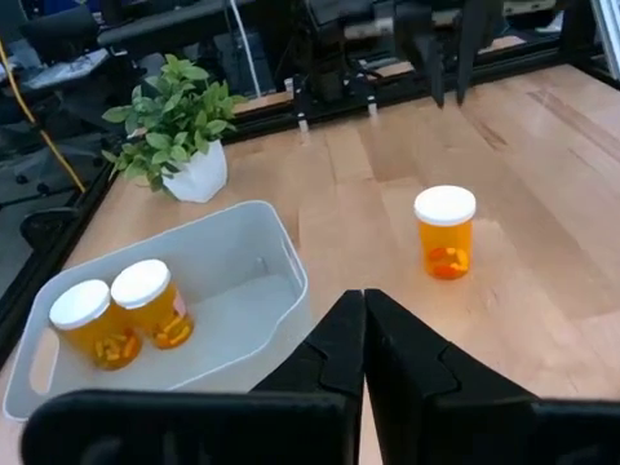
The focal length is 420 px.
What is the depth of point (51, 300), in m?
0.326
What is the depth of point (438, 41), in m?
0.354
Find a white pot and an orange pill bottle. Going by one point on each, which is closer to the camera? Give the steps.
White pot: at (194, 185), depth ≈ 49.7 cm
Orange pill bottle: at (446, 202), depth ≈ 32.3 cm
Compare the depths: 32.3 < 49.7
Closer to the camera: orange pill bottle
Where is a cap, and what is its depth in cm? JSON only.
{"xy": [82, 304], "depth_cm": 32.1}
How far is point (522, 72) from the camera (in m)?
0.620
